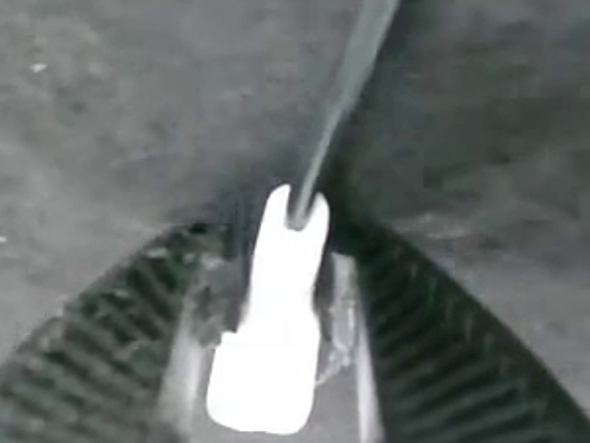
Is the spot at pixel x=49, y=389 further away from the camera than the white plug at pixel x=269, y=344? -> nope
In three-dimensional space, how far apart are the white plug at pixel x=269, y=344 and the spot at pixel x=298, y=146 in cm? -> They're about 2.9 centimeters apart.
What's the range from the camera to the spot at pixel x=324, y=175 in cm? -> Maybe 10.6 centimeters.
